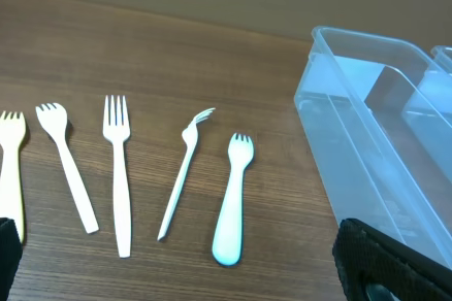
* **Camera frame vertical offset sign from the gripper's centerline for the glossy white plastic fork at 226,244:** down
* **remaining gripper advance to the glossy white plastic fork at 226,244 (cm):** 11.9
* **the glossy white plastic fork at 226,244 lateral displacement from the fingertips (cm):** right 3.7
